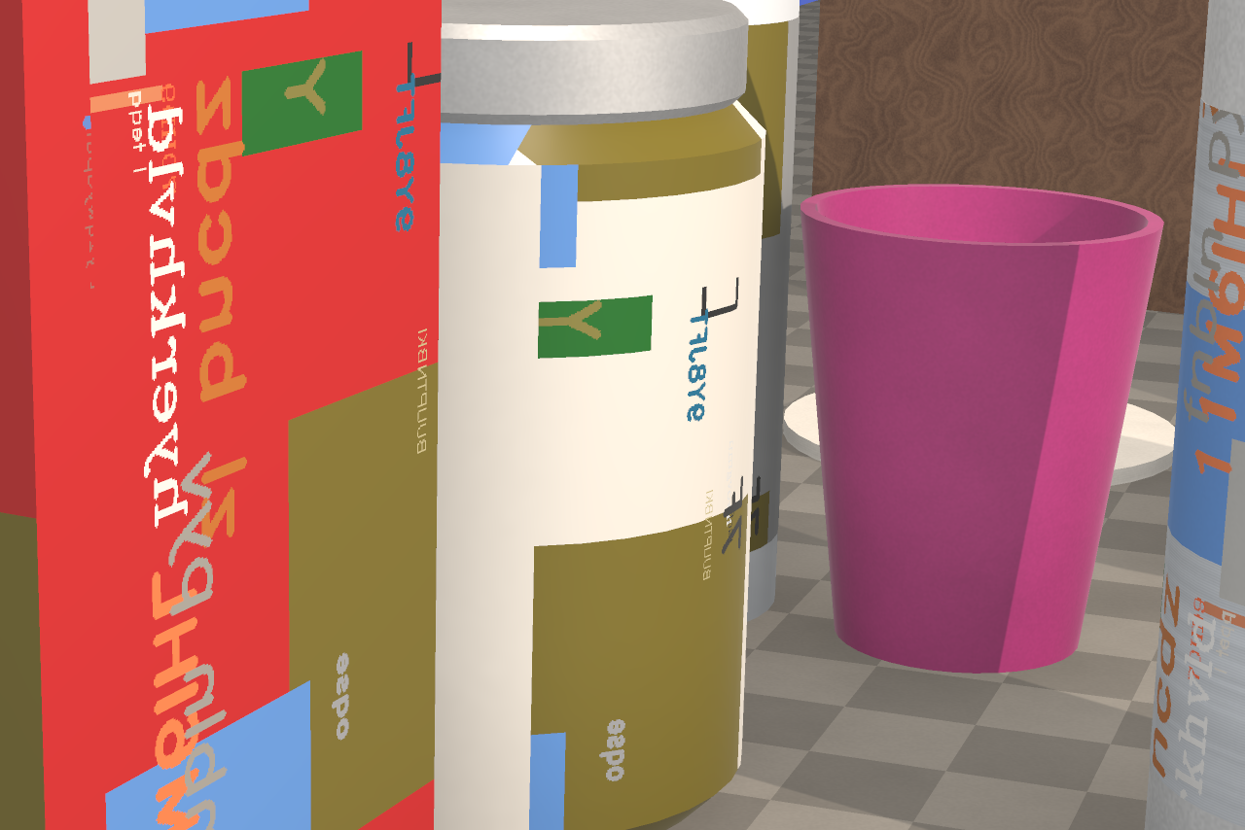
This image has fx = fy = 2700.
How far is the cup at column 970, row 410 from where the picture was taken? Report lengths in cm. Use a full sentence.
The cup at column 970, row 410 appears at a camera distance of 50.7 centimetres.
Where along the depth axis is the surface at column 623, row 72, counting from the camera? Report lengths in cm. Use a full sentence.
The surface at column 623, row 72 is at a depth of 40.3 centimetres.
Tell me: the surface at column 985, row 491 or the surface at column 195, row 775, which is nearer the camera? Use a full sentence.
Comparing the surface at column 985, row 491 with the surface at column 195, row 775, the nearer to the camera is the surface at column 195, row 775.
